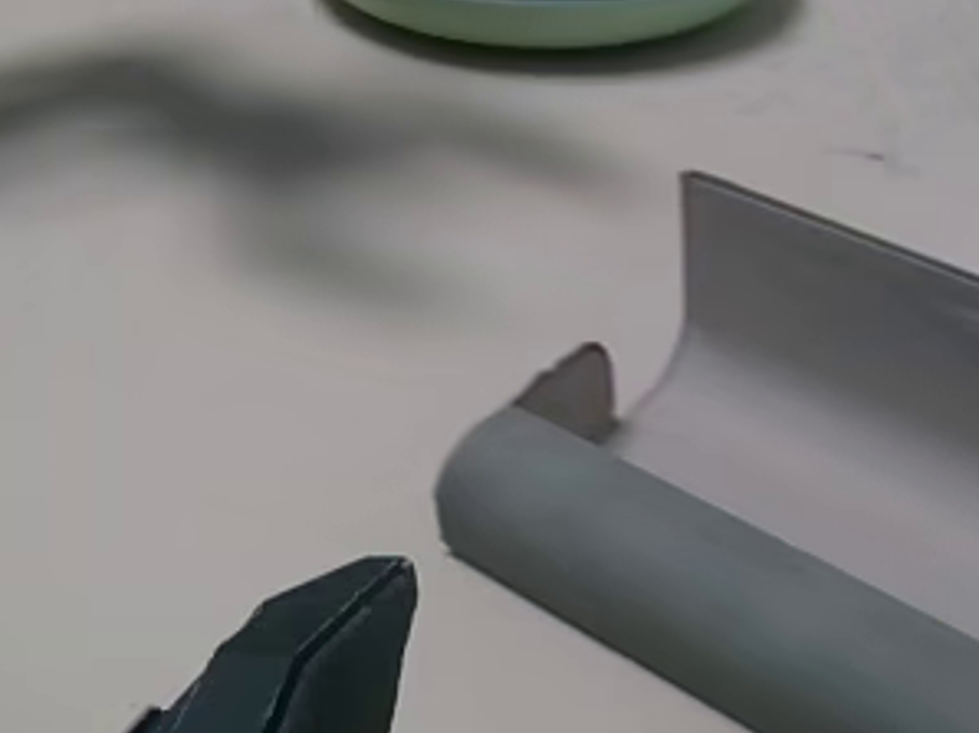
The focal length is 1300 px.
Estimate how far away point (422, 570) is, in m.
0.256
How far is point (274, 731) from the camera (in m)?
0.091
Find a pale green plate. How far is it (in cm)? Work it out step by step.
Location: (478, 21)
Opposite edges: (356, 7), (741, 4)
Apparent size = √((741 - 356)² + (7 - 4)²) = 385 px
Real size ≈ 13.5 cm
Depth = focal length · real size / apparent size = 1300 · 13.5 / 385 = 45.6 cm
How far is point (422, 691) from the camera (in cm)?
23.2
